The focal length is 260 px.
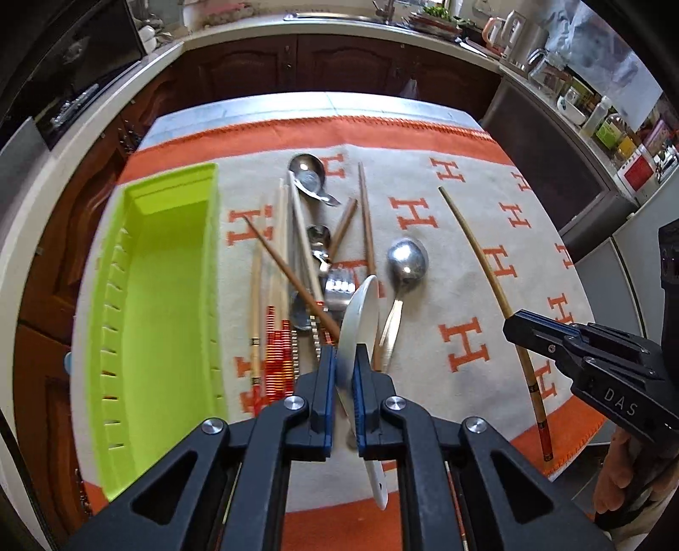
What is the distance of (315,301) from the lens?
0.20 metres

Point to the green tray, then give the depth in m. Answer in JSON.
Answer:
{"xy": [166, 297], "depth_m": 0.201}

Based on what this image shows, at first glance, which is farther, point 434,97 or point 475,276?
point 434,97

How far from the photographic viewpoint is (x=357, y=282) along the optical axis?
23.0 centimetres

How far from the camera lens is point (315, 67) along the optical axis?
0.60m

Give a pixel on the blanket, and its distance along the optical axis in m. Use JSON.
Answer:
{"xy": [458, 263], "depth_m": 0.251}

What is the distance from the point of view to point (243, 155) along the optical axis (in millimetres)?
286

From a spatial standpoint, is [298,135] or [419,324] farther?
[298,135]

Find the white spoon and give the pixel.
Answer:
(361,314)

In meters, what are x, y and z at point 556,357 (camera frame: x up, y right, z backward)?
(-0.042, 0.131, -0.112)

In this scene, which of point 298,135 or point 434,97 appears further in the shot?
point 434,97

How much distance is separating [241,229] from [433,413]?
0.796 ft

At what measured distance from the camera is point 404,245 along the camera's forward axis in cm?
24.9

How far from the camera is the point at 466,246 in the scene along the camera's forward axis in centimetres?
26.3

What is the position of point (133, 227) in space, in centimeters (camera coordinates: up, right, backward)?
(6.6, -22.3, -21.4)

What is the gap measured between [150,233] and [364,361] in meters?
0.26

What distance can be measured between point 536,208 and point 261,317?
43.2 centimetres

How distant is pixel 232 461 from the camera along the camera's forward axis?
6.3 centimetres

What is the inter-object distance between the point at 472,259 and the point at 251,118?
376mm

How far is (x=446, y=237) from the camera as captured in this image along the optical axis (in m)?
0.26
